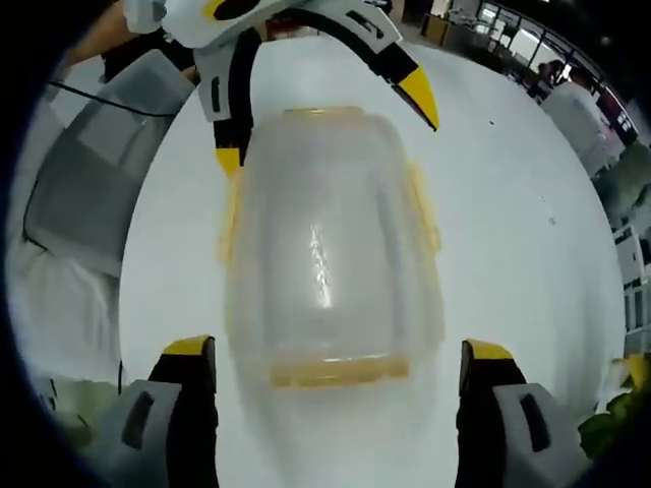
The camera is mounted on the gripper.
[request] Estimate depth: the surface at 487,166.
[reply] 226 millimeters
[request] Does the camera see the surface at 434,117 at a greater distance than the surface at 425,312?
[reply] no
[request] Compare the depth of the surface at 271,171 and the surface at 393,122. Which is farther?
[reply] the surface at 393,122
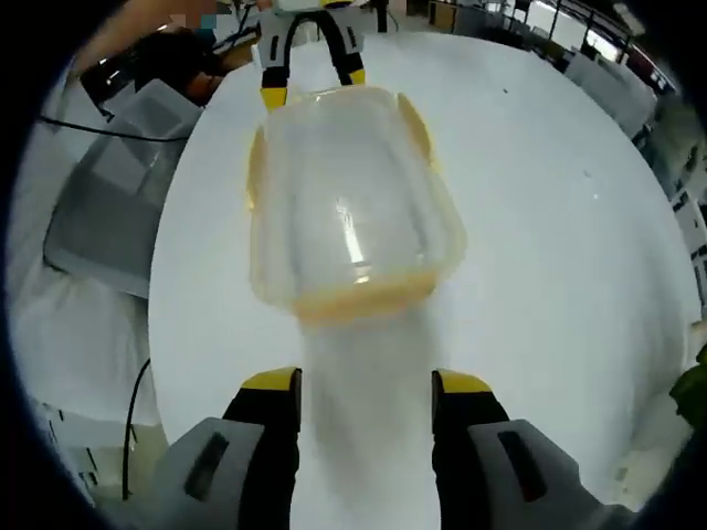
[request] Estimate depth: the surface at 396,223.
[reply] 187 millimeters
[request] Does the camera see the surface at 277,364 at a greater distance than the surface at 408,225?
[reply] no
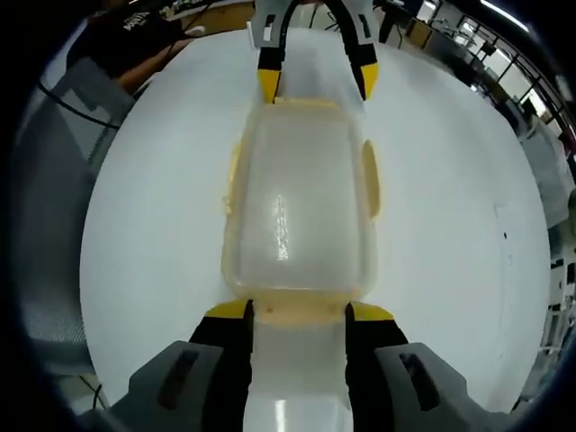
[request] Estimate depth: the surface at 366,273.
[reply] 132 millimeters
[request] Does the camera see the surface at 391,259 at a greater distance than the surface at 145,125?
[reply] no
